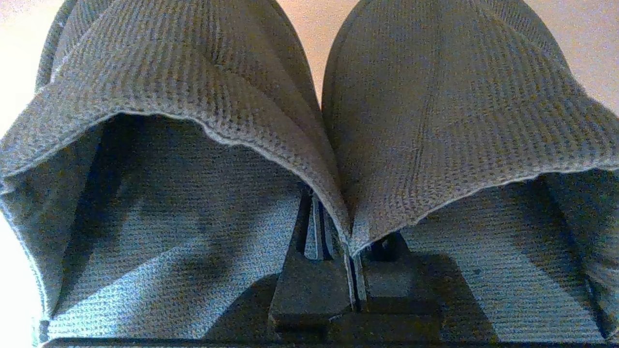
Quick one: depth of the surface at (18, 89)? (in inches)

10.3 in from the camera.

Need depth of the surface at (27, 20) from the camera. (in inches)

Approximately 10.8 in.

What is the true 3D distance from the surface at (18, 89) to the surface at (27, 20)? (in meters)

Close to 0.066 m.

